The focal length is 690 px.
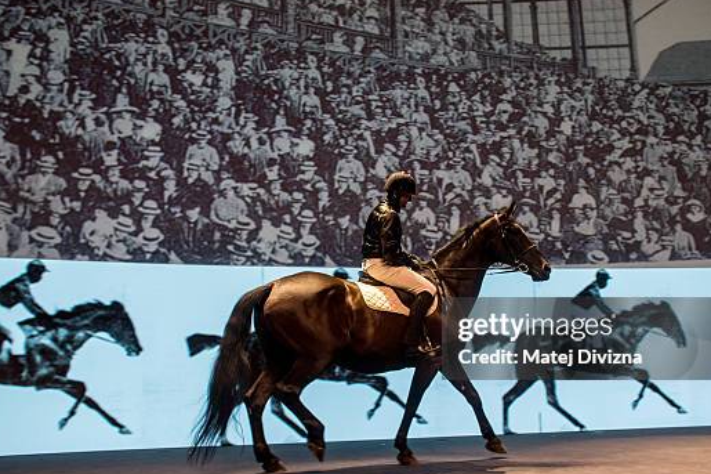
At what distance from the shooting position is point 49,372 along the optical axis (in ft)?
21.5

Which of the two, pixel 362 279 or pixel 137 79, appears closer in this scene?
pixel 362 279

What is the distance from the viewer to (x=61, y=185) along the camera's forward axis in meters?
7.20

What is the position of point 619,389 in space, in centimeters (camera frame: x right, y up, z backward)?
(311, -179, -810)

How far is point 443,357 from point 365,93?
4.24 m

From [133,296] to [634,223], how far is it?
6.15 m

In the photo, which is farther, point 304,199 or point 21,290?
point 304,199

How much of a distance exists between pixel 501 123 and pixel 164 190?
434cm

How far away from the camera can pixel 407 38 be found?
8965mm

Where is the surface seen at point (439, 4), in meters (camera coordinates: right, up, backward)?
(1.10, 3.02, -9.03)

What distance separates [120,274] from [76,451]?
1719 mm

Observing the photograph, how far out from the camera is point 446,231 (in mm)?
8571

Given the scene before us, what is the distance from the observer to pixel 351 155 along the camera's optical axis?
8466 millimetres

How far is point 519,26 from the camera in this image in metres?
9.22

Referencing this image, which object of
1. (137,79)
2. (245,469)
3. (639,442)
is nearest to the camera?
(245,469)

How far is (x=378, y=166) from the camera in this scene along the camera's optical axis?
8.51 m

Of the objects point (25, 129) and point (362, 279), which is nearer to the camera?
point (362, 279)

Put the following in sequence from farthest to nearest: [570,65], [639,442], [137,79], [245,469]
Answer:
[570,65]
[137,79]
[639,442]
[245,469]

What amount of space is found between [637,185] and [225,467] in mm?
6384

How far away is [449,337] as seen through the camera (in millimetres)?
5621

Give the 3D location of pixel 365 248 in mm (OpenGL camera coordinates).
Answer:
(79, -90, -5647)

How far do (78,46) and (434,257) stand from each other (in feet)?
15.2

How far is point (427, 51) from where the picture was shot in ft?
29.5
